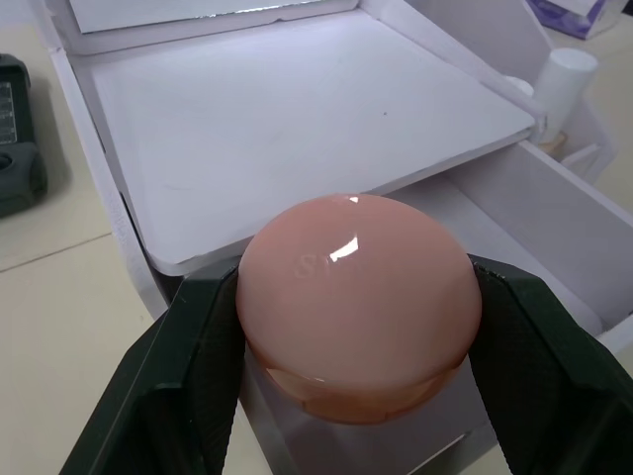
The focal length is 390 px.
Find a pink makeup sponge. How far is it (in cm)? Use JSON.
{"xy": [359, 301], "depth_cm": 8.3}
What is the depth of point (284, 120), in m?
0.156
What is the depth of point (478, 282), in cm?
9.0
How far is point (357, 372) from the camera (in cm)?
7.5
